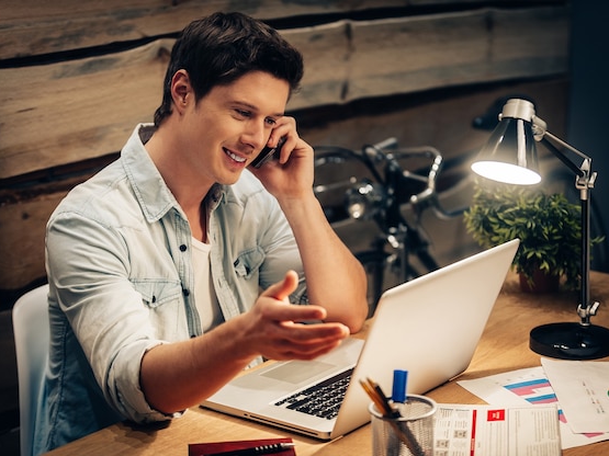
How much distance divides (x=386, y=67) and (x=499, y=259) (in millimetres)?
1726

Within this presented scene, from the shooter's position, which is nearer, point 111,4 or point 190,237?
point 190,237

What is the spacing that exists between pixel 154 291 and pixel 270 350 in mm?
610

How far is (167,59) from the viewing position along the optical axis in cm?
244

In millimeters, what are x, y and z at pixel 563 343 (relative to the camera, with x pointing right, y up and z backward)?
(546, -244, -1803)

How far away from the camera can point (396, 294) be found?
130 cm

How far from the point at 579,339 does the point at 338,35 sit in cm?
155

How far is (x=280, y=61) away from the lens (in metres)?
1.84

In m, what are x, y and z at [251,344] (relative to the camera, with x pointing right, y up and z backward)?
(-0.08, -0.17, -1.27)

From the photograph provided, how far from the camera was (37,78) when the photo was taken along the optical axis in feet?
7.06

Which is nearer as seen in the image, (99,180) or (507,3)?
(99,180)

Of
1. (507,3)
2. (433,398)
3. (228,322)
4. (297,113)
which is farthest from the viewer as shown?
(507,3)

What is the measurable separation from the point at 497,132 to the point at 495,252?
0.87 feet

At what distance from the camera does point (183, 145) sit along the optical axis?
6.19 ft

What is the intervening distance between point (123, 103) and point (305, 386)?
1.09m

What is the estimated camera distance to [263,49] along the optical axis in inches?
71.7

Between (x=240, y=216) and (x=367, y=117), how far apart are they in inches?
49.0

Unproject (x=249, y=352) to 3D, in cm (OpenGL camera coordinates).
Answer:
(-8, -19, -129)

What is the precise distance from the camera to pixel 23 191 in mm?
2196

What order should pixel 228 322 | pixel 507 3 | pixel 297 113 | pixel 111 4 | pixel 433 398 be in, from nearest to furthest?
pixel 228 322, pixel 433 398, pixel 111 4, pixel 297 113, pixel 507 3

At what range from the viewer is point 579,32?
4.09 metres

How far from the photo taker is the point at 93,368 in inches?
60.8

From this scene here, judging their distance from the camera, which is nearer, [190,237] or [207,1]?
[190,237]
